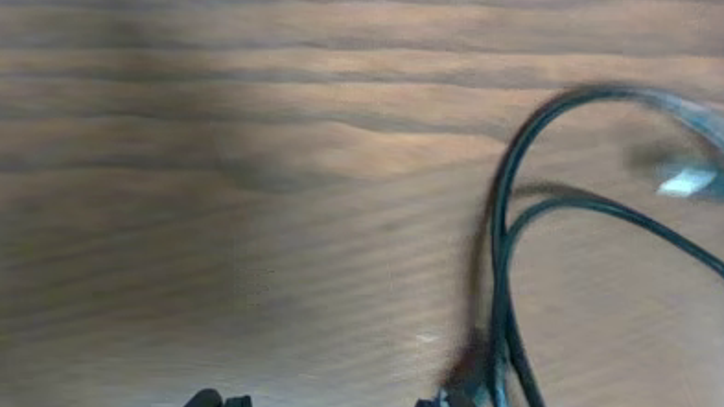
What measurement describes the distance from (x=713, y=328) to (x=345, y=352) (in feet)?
0.475

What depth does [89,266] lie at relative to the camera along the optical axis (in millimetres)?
155

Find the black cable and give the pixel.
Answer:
[608,205]

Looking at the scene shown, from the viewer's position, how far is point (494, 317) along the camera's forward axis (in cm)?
19.2

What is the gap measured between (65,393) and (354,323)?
3.15 inches

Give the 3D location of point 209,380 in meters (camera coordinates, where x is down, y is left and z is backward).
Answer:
(0.048, 0.041, -0.159)

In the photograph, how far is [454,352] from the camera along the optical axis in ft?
0.611

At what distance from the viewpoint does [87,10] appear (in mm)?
169

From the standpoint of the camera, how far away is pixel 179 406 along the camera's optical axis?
0.155 meters

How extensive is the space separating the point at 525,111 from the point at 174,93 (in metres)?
0.121

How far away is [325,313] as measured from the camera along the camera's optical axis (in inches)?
6.87

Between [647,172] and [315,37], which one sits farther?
[647,172]

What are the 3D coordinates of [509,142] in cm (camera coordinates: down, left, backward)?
(-2.1, -5.1, -21.1)

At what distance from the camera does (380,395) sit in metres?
0.175

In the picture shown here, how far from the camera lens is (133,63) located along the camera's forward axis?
0.171 m

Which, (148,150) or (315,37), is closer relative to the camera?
(148,150)

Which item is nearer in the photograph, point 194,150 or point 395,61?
point 194,150

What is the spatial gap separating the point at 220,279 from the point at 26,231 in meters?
0.052
